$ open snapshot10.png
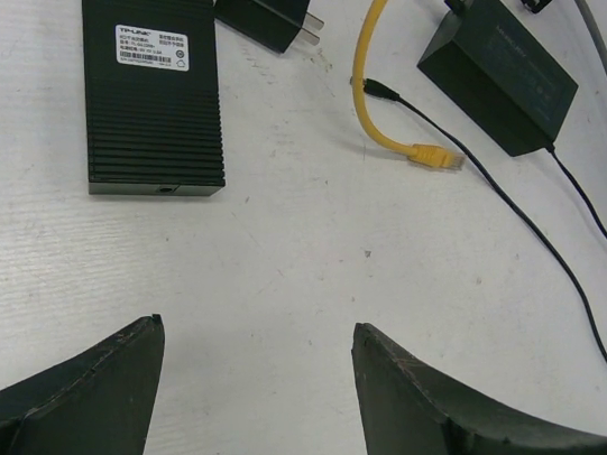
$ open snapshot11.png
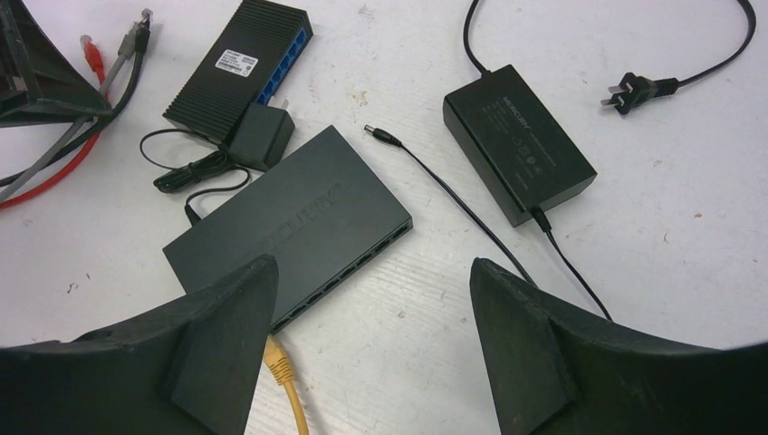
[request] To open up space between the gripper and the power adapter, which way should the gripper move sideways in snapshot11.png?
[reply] left
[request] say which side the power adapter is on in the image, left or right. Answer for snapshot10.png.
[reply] right
